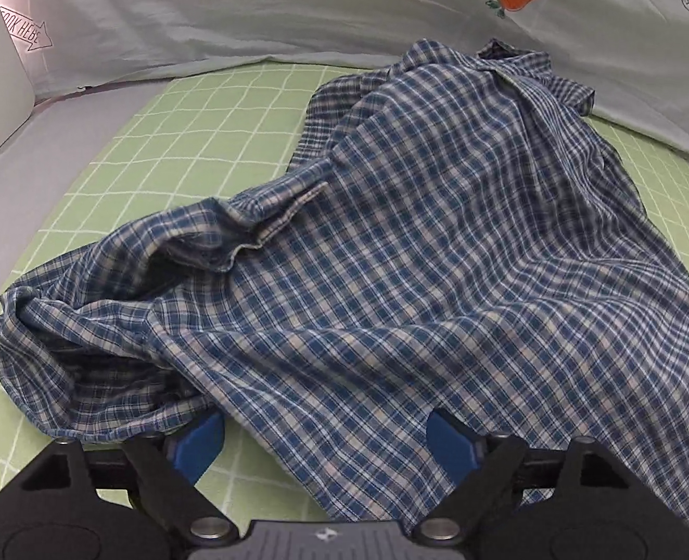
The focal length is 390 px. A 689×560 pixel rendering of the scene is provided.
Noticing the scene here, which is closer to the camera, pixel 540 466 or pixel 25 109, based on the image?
pixel 540 466

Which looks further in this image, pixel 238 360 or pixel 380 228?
pixel 380 228

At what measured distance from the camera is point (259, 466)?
169 mm

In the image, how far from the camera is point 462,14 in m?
0.367

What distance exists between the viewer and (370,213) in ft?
0.646

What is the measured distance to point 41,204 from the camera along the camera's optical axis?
0.296 metres

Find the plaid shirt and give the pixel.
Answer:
(378, 267)

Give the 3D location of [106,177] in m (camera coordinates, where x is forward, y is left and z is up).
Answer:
(0.309, 0.221, 0.104)

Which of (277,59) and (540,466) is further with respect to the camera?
(277,59)

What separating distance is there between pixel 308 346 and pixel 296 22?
0.426 meters

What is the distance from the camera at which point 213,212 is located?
0.163m

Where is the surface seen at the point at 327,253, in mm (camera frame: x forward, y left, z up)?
(192, 9, 13)

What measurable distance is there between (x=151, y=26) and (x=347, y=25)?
263 millimetres

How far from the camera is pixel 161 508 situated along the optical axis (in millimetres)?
59

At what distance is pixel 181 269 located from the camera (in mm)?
165

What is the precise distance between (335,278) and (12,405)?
0.228m

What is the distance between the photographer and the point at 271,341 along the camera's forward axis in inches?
5.95
